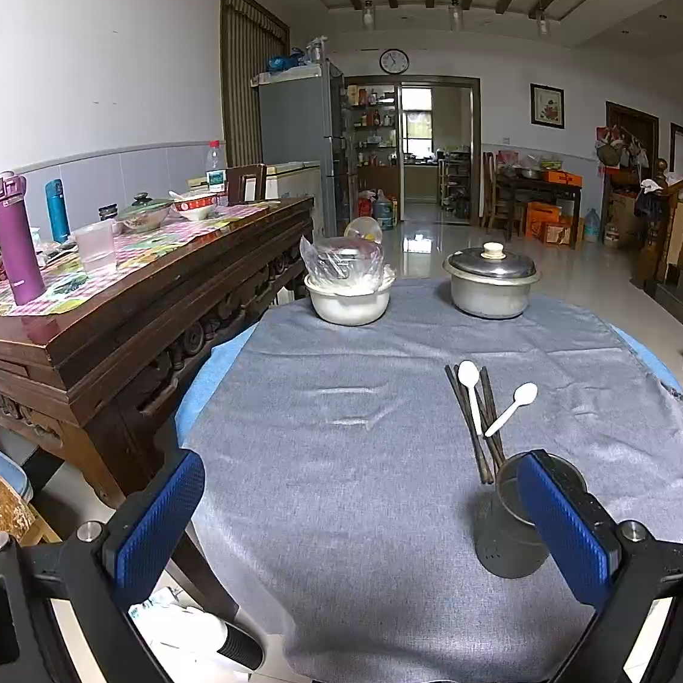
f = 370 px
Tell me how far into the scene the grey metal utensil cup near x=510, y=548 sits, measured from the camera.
25.3 cm
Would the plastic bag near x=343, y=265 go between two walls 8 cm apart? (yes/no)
No
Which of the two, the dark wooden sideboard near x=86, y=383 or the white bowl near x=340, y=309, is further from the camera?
The white bowl
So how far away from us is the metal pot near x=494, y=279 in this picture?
68.9 cm
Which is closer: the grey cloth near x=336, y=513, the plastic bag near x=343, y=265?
The grey cloth
